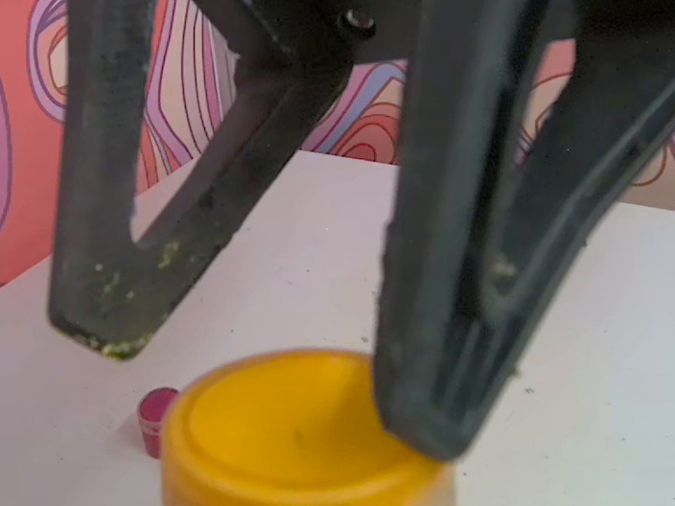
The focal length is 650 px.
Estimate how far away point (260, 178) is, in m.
0.120
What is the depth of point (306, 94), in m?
0.129
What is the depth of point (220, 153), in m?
0.118
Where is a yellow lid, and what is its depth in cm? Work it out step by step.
Location: (282, 454)
Endpoints: (164, 487), (451, 478)
Size in the image = sqrt((451 - 164)**2 + (487 - 478)**2) = 287 px
Actual size ~ 3.1 cm
Distance from the camera = focal length * actual size / size in the image = 650 * 3.1 / 287 = 7.0 cm
